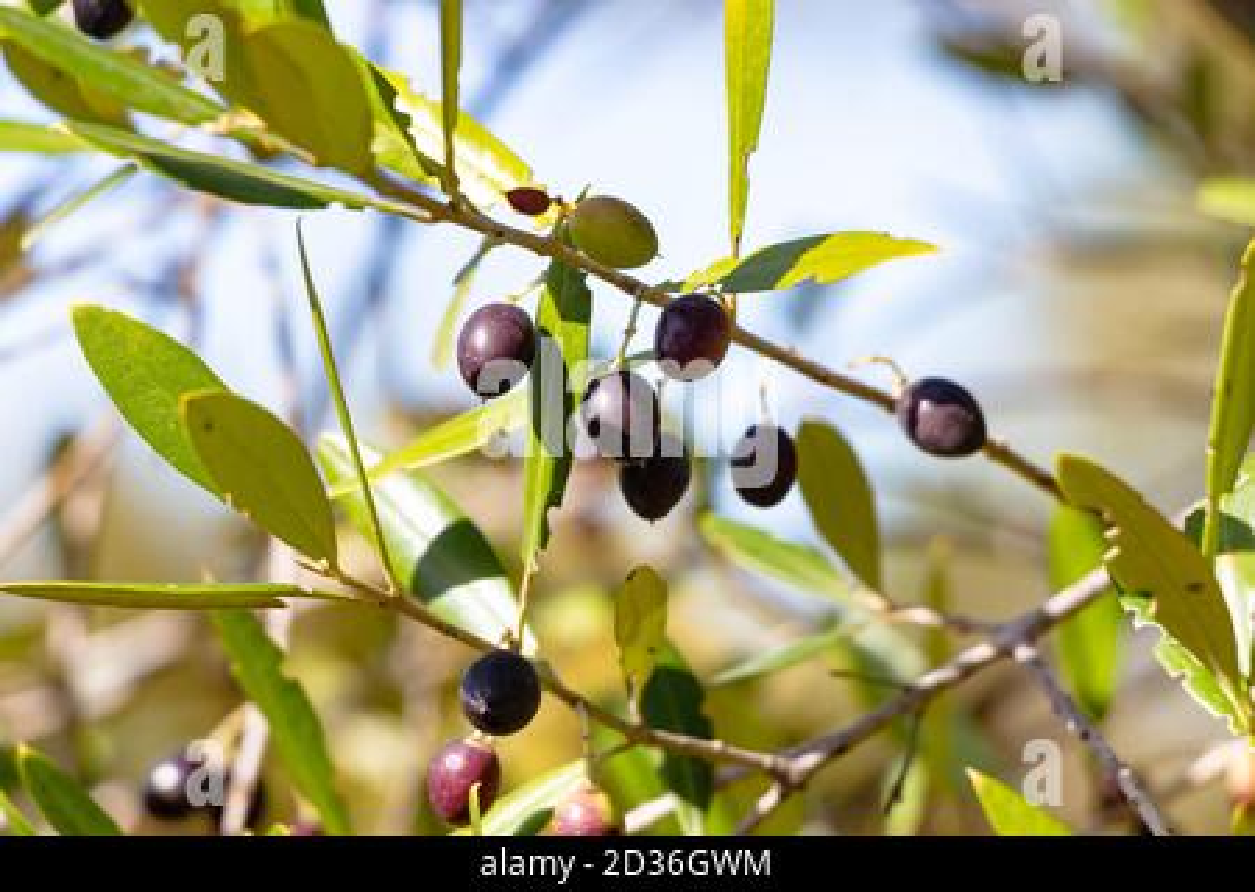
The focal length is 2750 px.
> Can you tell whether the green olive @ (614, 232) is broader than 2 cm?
No.
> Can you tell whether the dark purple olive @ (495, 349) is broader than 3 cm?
No.
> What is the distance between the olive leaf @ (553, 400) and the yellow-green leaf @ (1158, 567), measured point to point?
9.7 cm.
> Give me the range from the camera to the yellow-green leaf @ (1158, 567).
41.2 cm.
